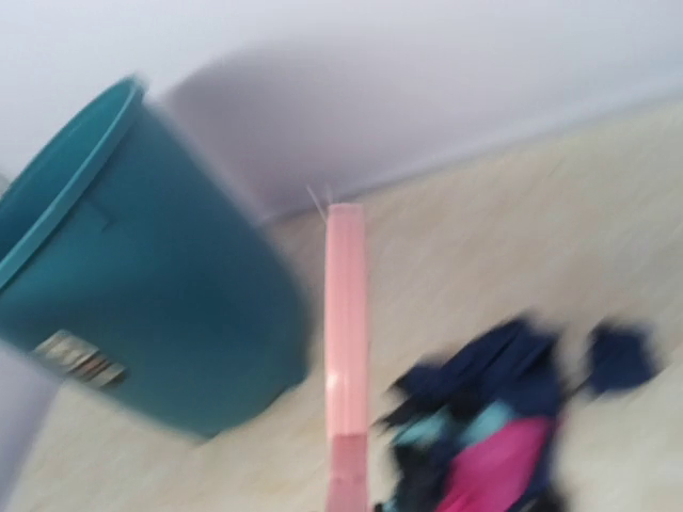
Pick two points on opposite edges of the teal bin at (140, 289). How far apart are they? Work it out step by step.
True span: about 19.5 cm
Edges: (44, 364), (237, 208)
Span in pixels = sqrt((237 - 44)^2 + (364 - 208)^2) = 248 px
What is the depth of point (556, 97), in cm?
49.8
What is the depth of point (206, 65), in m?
0.553
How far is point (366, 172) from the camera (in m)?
0.632
